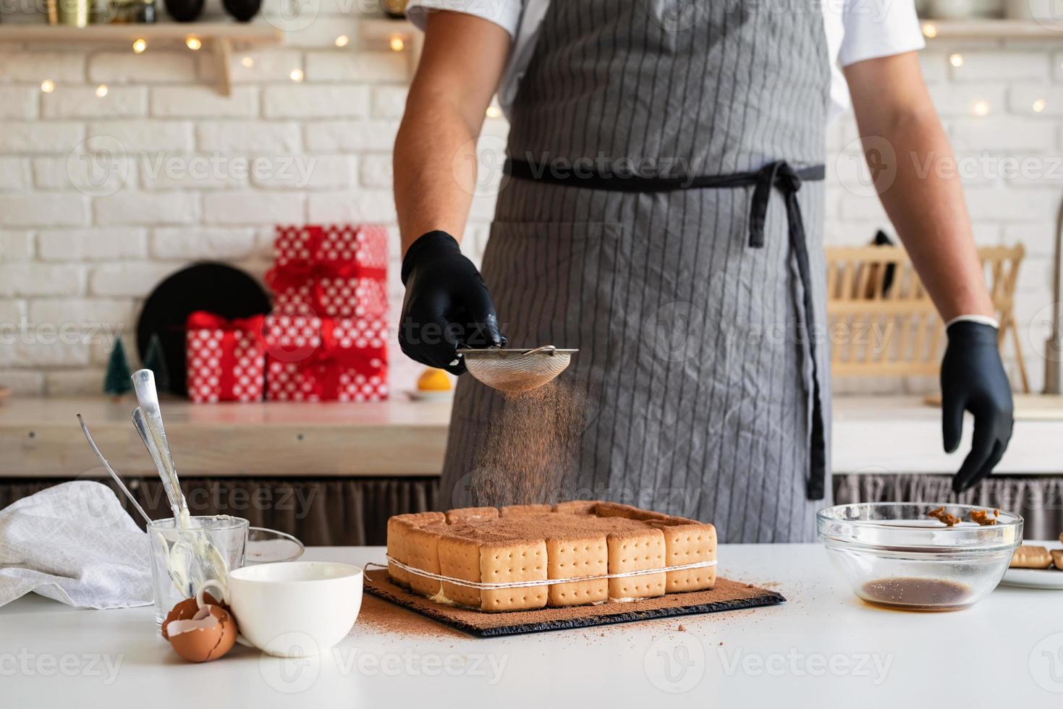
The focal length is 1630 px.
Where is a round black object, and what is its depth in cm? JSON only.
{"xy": [192, 299], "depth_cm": 338.8}
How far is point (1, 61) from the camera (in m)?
3.36
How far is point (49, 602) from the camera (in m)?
1.81
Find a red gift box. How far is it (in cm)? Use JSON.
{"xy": [326, 358], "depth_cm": 327.1}
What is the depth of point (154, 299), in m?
3.39
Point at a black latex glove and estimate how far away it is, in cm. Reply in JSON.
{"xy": [977, 398], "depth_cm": 222.5}
